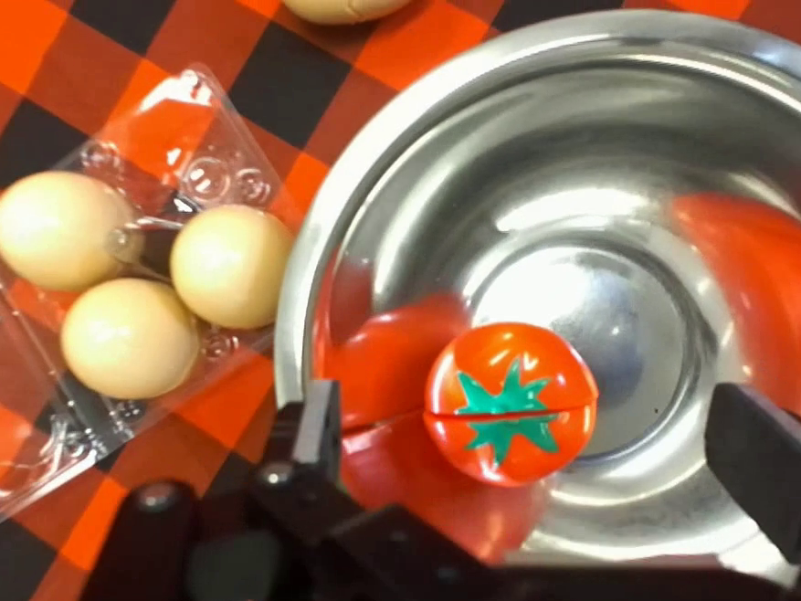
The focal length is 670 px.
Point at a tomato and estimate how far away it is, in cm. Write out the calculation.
Pixel: (510, 416)
Edge pixels: (437, 446), (581, 360)
Size in pixels = √((581 - 437)² + (446 - 360)²) = 168 px
Real size ≈ 5.1 cm
Distance = focal length × real size / size in pixels = 670 × 5.1 / 168 = 20.3 cm
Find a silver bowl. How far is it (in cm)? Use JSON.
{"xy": [522, 185], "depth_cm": 23.6}
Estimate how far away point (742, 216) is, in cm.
22.2
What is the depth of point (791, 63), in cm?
18.3
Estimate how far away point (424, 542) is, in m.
0.092
